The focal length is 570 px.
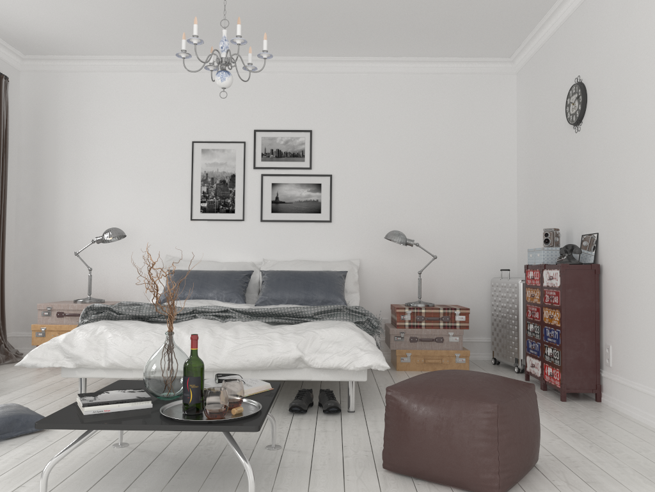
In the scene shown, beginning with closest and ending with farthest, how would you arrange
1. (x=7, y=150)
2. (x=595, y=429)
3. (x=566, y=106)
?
(x=595, y=429) < (x=566, y=106) < (x=7, y=150)

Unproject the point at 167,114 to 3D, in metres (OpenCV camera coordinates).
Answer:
(-1.64, -1.34, 5.82)

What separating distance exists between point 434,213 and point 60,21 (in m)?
3.87

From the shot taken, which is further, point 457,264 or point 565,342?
point 457,264

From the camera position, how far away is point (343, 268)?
5.48 m

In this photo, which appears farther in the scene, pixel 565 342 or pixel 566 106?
pixel 566 106

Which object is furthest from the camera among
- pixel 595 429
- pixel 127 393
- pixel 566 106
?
pixel 566 106

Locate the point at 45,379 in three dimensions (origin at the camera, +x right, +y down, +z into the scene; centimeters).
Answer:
(-220, 104, 443)

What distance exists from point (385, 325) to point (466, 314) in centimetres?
81

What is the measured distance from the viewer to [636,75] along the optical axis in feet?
11.4

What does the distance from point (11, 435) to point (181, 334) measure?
1.01 meters

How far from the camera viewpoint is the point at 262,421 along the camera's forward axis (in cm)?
211

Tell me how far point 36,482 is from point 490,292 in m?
4.19

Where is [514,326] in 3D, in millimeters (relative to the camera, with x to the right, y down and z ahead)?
(1635, 701, 4956)

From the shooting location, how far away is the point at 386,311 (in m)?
5.71

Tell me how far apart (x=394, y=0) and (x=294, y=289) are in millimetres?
2544

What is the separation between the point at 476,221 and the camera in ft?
18.8

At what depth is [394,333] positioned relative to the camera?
4.98 meters

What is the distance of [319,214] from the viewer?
226 inches

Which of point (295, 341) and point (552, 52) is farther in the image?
point (552, 52)

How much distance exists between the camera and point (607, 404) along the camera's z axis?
3.75m

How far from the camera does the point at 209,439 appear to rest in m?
2.91

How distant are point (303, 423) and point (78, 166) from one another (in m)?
3.97
